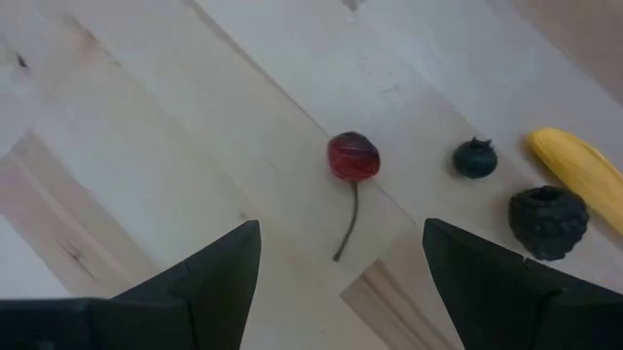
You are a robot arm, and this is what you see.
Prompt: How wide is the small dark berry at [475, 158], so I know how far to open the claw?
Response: 15 mm

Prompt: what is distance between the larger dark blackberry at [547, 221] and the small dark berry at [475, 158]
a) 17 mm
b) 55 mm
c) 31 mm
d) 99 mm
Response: c) 31 mm

